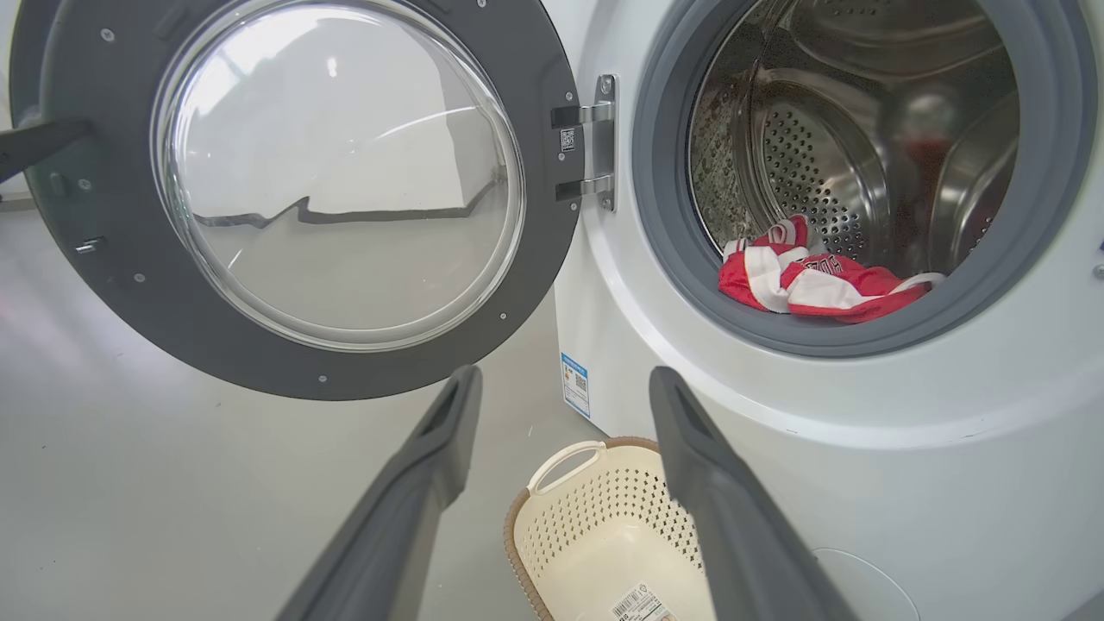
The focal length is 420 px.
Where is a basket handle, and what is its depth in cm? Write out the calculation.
Position in the image: (588, 445)
Opposite edges: (527, 488), (601, 441)
Apparent span = √((601 − 527)² + (488 − 441)²) = 88 px
Actual span ≈ 10.4 cm
Distance from the camera = focal length × actual span / apparent span = 420 × 10.4 / 88 = 49.6 cm
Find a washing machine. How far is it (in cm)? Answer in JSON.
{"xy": [331, 173], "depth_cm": 34.5}
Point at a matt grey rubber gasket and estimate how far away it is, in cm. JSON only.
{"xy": [93, 74], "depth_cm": 25.4}
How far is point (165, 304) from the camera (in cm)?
32.3
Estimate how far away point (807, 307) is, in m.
0.39
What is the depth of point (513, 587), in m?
0.52
